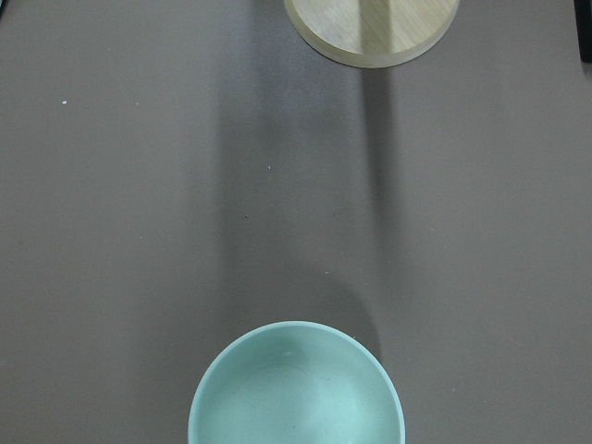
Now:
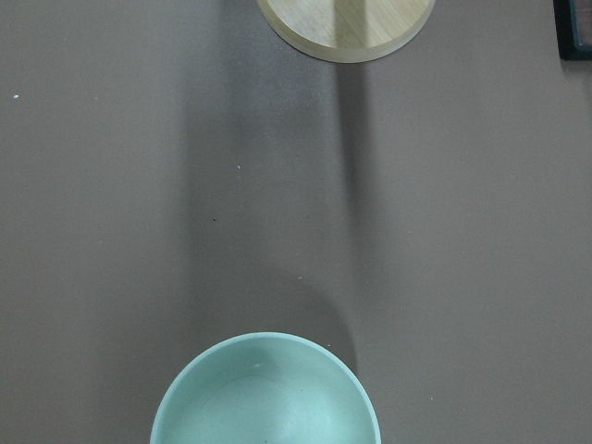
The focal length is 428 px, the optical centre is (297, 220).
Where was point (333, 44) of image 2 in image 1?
[359, 51]
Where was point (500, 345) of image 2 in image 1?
[521, 340]
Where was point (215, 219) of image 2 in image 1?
[246, 217]
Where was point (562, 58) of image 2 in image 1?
[584, 61]
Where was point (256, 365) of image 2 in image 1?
[285, 354]
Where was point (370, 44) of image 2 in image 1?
[394, 50]
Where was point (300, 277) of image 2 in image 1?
[326, 271]
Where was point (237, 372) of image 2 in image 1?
[267, 360]
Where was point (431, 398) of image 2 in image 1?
[453, 389]
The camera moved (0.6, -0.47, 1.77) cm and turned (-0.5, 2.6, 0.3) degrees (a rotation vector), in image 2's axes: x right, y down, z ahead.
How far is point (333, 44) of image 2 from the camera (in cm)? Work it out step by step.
In image 1: (359, 51)
Lens distortion: small
With the camera's turn undone = (359, 51) rotated by (0.5, -2.6, -0.3) degrees = (339, 47)
Shift in x = 339 - 333 = 6 px, too small to triangulate
Depth by eye: about 33.4 cm
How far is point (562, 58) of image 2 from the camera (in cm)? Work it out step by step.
In image 1: (584, 61)
Lens distortion: small
With the camera's turn undone = (584, 61) rotated by (0.5, -2.6, -0.3) degrees = (557, 60)
Shift in x = 557 - 562 = -5 px, too small to triangulate
Depth by eye: about 34.7 cm
